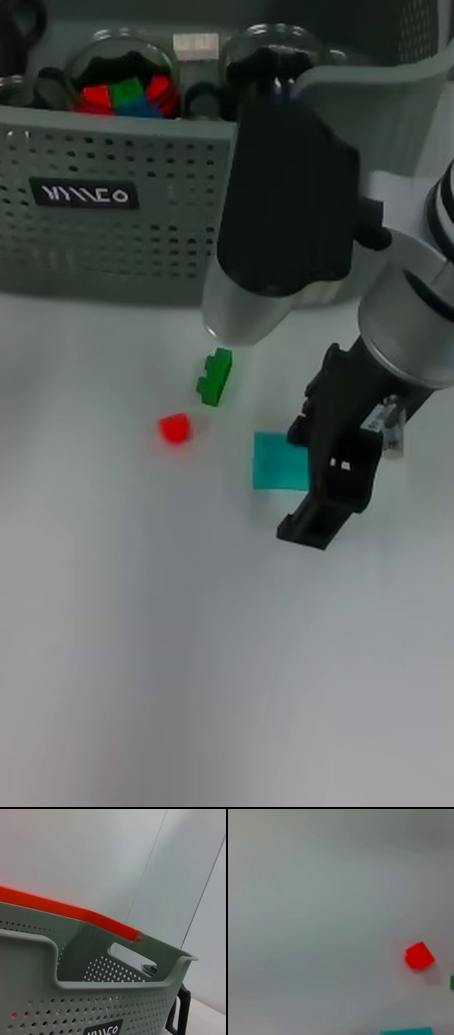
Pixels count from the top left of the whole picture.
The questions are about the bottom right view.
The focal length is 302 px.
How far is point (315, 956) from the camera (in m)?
0.223
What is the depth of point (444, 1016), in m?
0.208
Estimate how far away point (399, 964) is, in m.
0.219
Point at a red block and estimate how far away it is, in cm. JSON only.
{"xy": [418, 956], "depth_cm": 20.7}
